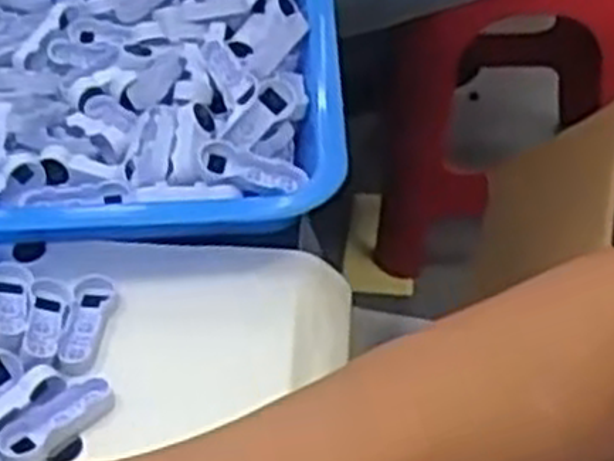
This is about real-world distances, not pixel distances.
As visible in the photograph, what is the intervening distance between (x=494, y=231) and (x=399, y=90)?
301mm

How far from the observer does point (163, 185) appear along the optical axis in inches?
19.01

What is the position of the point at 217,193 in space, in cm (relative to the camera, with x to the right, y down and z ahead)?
(-3.9, -1.6, 48.2)

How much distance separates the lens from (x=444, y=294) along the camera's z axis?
5.019 feet

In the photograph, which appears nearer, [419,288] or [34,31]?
[34,31]

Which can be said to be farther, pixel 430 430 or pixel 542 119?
pixel 542 119

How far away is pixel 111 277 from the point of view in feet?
1.58

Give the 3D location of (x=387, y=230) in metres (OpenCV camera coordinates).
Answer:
(0.115, 0.000, 1.587)

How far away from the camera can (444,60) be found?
137.3cm

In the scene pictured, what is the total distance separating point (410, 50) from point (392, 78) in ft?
0.28

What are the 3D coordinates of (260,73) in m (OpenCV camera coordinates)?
(-0.024, -0.079, 0.548)

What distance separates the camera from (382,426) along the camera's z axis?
12.64 inches

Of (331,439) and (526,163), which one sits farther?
(526,163)

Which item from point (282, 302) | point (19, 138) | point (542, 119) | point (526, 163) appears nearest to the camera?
point (282, 302)

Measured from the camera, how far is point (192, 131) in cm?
50.6

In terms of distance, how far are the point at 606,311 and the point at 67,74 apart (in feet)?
1.08

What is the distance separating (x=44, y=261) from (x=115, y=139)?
2.95 inches

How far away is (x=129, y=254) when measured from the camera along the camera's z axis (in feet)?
1.64

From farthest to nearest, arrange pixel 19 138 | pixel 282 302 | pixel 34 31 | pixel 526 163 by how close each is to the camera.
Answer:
pixel 526 163
pixel 34 31
pixel 19 138
pixel 282 302

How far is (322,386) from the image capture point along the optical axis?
0.34m

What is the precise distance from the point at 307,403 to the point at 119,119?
0.25 metres

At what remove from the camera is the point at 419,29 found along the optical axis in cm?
126.6

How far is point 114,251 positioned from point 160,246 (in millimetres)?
22
